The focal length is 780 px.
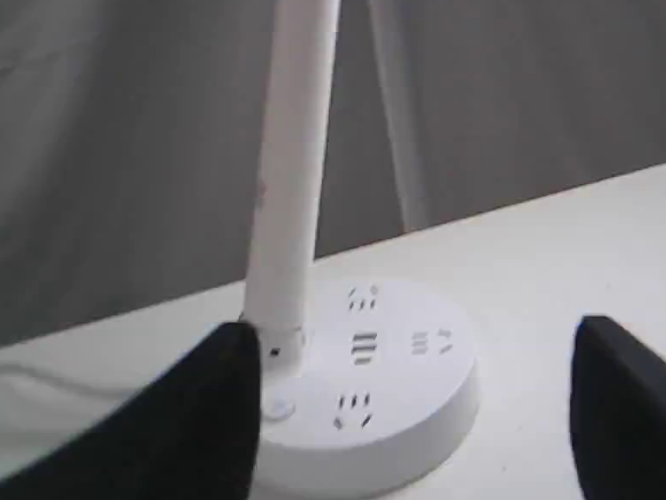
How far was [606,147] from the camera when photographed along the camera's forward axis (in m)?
1.355

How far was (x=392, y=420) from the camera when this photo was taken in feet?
1.271

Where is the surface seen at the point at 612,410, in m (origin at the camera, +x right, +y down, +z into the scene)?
(0.036, 0.021, 0.100)

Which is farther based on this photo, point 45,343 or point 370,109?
point 370,109

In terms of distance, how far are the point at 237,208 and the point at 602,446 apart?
1.186 metres

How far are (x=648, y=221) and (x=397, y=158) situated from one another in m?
0.736

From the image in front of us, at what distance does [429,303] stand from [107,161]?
2.837ft

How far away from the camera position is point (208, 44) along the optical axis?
1.158 metres

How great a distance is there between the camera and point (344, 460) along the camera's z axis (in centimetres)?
38.1

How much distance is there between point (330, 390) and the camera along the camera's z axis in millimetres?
412

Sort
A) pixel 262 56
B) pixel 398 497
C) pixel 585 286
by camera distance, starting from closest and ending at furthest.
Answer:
pixel 398 497
pixel 585 286
pixel 262 56

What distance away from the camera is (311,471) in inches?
15.22

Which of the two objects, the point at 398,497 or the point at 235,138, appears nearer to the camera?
the point at 398,497

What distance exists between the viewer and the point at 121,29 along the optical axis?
3.752 ft

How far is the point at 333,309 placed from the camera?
477 mm

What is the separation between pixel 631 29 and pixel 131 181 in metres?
0.859

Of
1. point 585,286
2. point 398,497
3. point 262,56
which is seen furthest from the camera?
point 262,56

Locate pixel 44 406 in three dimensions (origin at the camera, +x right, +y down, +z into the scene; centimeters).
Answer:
(-16.8, 9.0, 48.5)

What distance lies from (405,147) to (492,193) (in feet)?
0.629

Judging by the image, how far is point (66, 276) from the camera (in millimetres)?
1282

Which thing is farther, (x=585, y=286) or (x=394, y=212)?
(x=394, y=212)

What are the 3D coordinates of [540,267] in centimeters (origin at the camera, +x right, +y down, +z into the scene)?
(14.6, 1.3, 54.1)

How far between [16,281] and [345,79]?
59.9 centimetres
